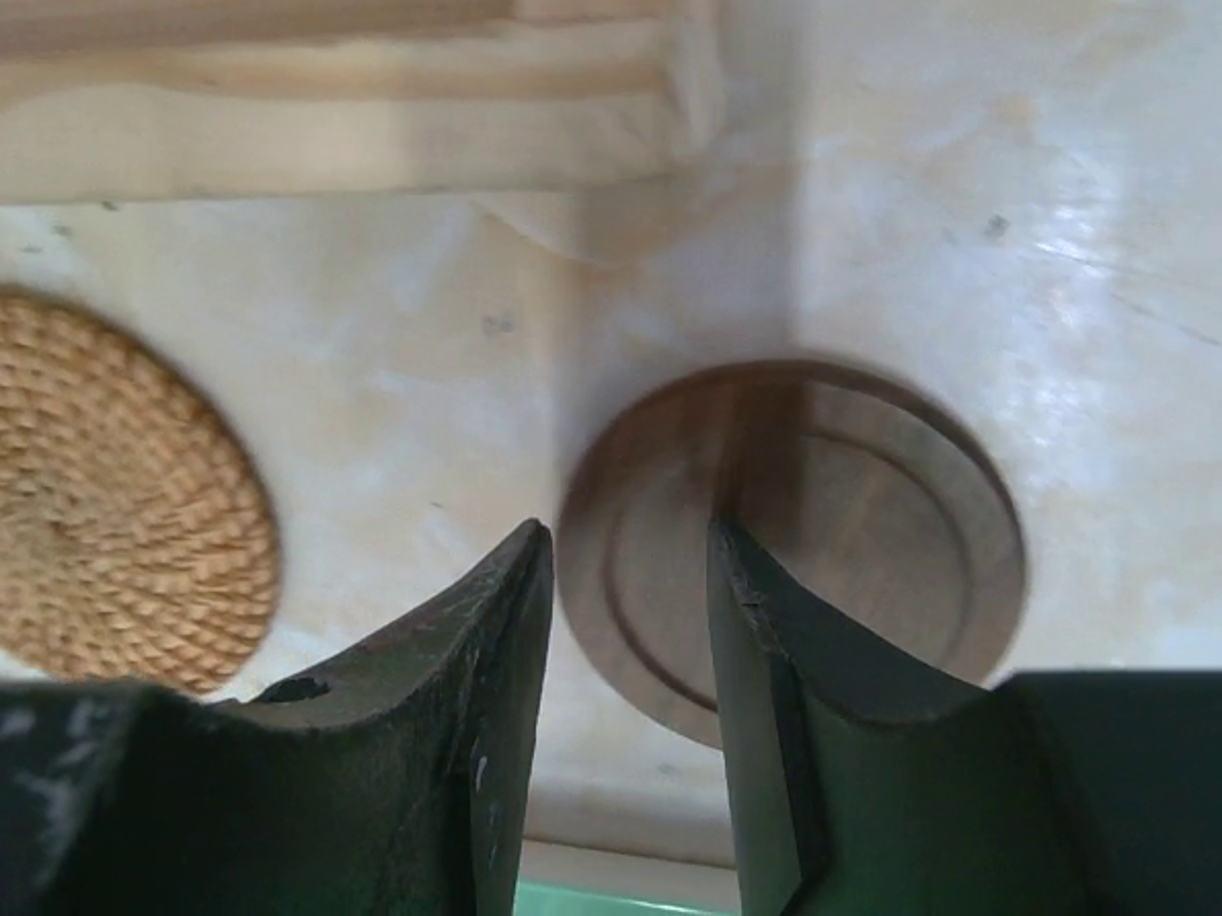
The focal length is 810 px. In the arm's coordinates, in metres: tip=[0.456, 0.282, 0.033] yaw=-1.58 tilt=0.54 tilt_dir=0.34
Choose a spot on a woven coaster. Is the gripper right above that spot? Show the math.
Woven coaster: pixel (132, 516)
Where the gripper would land: (638, 522)
Offset right in the image ≈ -0.116 m
Offset up in the image ≈ -0.012 m
Image right, in the arm's axes = (cos(yaw), sin(yaw)) = (cos(-1.58), sin(-1.58)) = (-0.009, -1.000)
Image up, in the arm's axes = (-sin(yaw), cos(yaw)) = (1.000, -0.009)
Move = offset right * image right + offset up * image up = -0.116 * (-0.009, -1.000) + (-0.012) * (1.000, -0.009) = (-0.011, 0.116) m
Target = tip + move = (0.456, 0.282) + (-0.011, 0.116) = (0.445, 0.398) m
Length of the move = sqrt((-0.011)^2 + 0.116^2) = 0.117 m
Lined up (within 0.02 m)? 0.117 >= 0.02, so no
